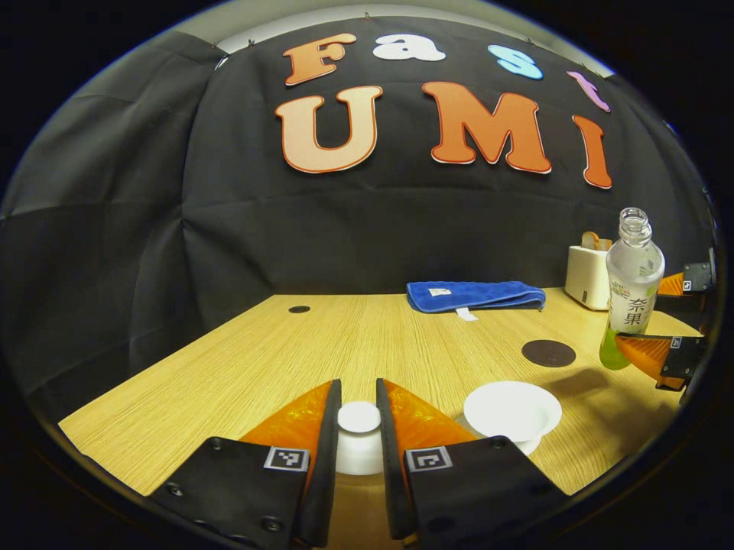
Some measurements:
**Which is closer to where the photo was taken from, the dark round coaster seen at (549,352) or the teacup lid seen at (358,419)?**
Should be the teacup lid.

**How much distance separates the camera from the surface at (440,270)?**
Estimated at 668 mm.

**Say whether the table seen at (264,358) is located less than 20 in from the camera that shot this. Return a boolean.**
True

